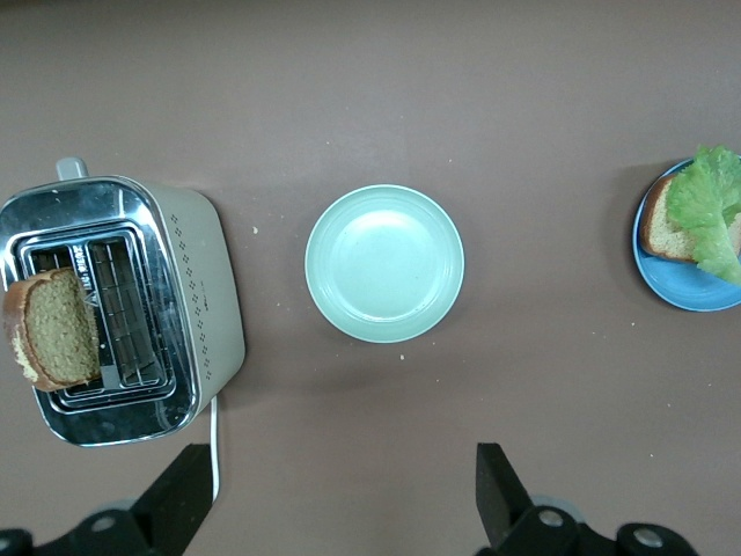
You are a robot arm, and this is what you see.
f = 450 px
Estimate depth: the toaster. In cm, please. A rough figure will do. Digits only. 40
What's the camera's distance to the lettuce? In cm, please. A rough figure will do. Digits only. 52
How much distance lies between the plate at 384,249 and the lettuce at 703,197, point to point? In cm, please. A rough figure will do. Digits only. 38
